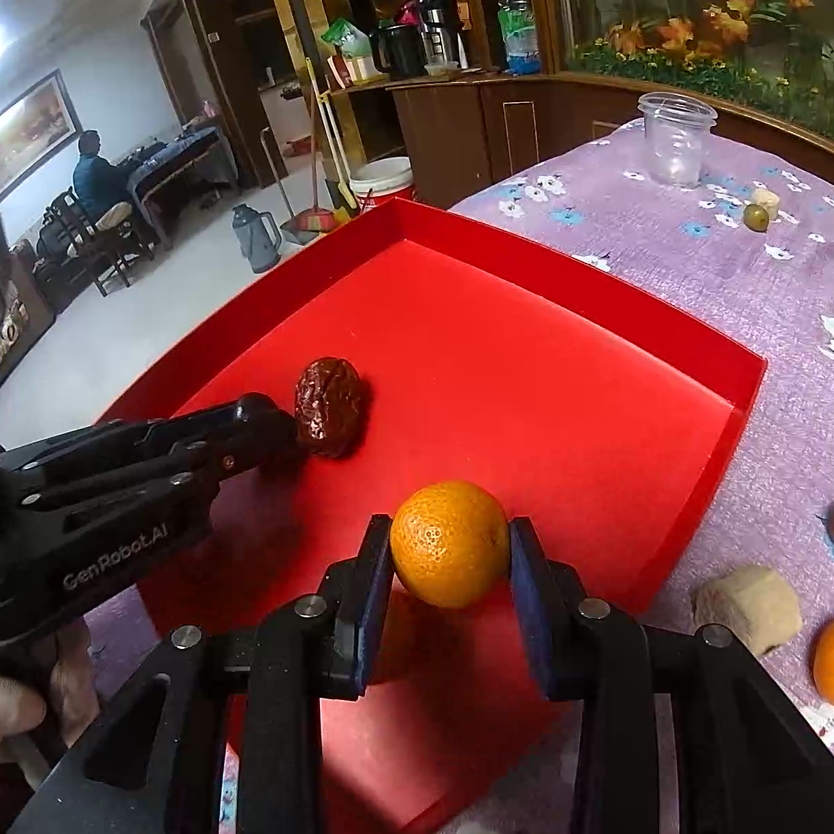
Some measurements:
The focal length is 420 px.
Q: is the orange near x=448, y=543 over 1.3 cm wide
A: yes
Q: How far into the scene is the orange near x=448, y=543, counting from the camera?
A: Somewhere near 0.098 m.
